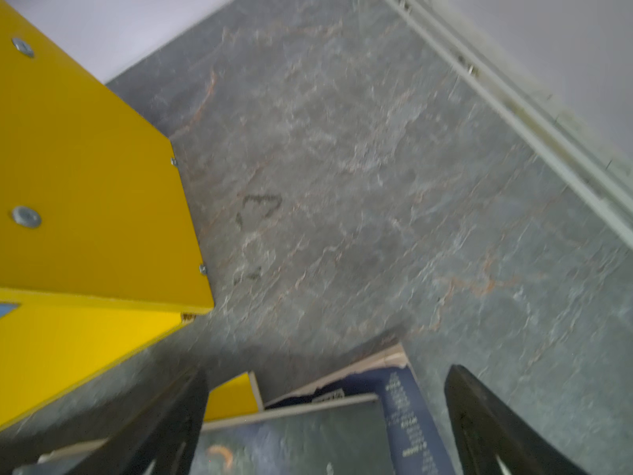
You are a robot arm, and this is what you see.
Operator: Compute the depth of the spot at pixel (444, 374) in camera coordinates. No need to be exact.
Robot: 19 cm
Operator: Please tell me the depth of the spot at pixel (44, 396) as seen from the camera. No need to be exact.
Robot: 26 cm
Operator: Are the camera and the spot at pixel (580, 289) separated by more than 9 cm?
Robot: yes
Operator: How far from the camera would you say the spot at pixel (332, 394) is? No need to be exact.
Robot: 19 cm
